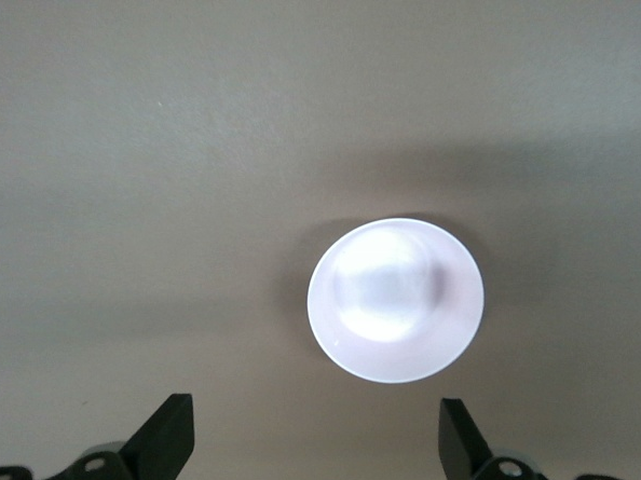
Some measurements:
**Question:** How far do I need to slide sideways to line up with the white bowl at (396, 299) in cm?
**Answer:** right 5.0 centimetres

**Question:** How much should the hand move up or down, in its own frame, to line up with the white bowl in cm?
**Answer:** up 2.2 centimetres

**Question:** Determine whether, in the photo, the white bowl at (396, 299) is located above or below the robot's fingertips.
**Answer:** above

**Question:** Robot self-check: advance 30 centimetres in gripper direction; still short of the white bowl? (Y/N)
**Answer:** N

